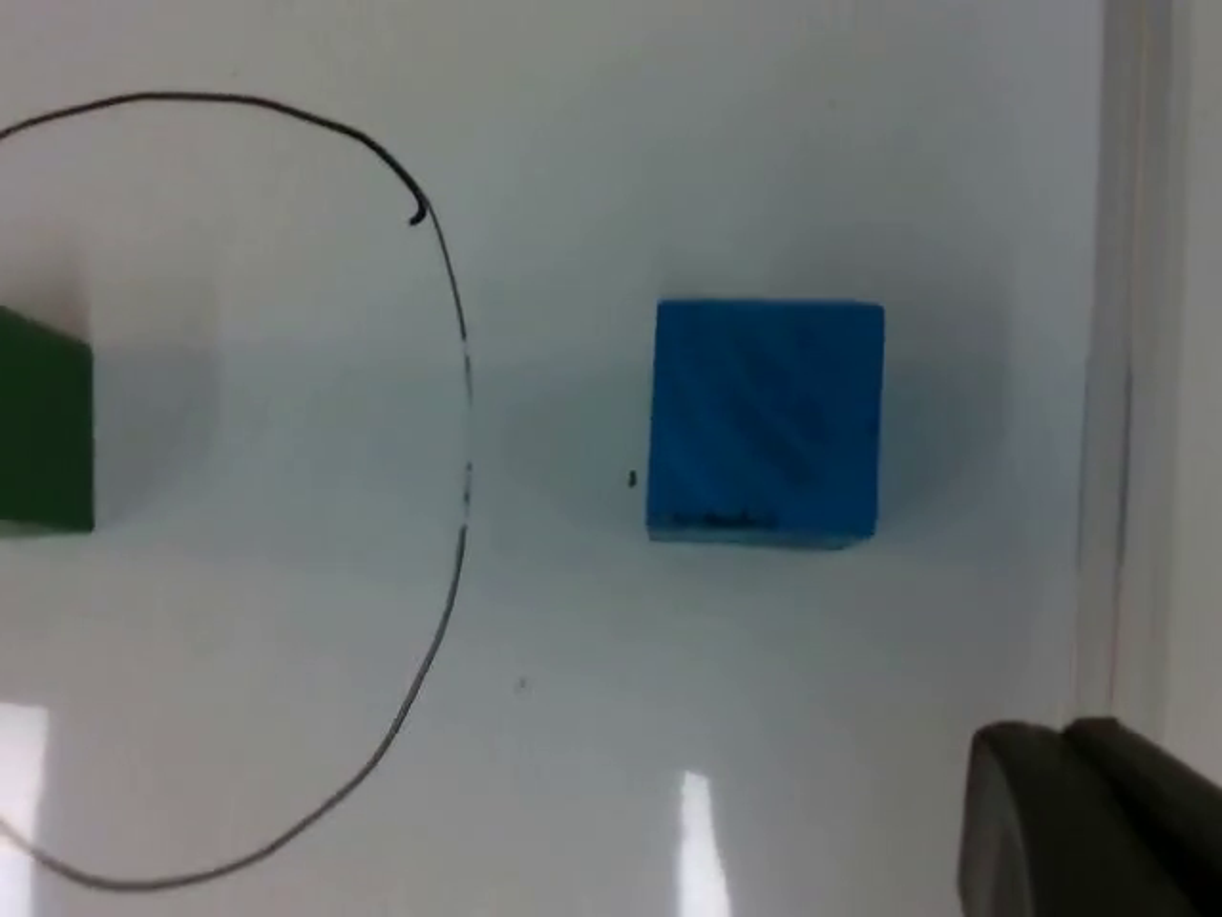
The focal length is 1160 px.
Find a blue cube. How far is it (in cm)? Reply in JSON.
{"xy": [766, 386], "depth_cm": 24.6}
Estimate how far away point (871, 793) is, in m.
0.284
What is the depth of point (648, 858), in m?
0.286
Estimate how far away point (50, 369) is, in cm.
28.9
